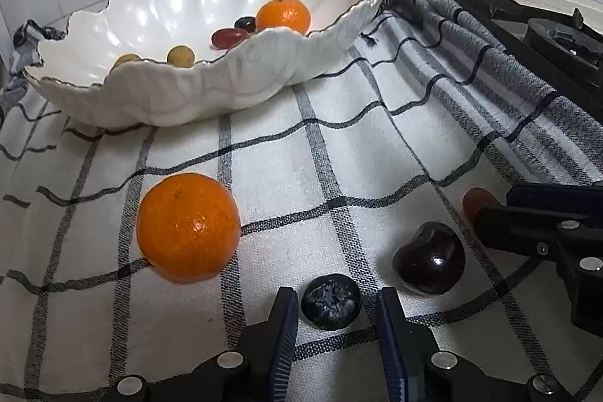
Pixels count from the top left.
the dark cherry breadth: 28 millimeters.
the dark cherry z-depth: 121 millimeters.
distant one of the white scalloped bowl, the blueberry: The white scalloped bowl.
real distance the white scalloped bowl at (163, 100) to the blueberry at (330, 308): 126 millimeters.
